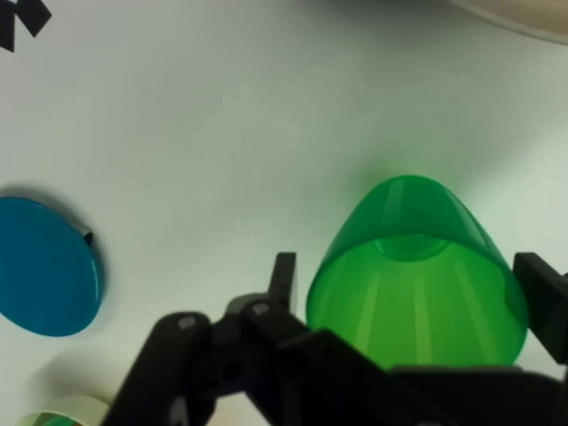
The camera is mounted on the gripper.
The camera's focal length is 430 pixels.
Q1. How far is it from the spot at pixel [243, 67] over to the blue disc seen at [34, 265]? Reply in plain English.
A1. About 18.8 cm.

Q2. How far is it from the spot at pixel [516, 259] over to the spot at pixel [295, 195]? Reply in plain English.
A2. About 11.8 cm.

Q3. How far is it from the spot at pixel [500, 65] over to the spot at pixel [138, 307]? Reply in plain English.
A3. About 25.0 cm.

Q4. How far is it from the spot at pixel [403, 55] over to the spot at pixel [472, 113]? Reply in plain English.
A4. About 4.2 cm.

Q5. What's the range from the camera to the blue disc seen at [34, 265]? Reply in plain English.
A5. Close to 29.0 cm.

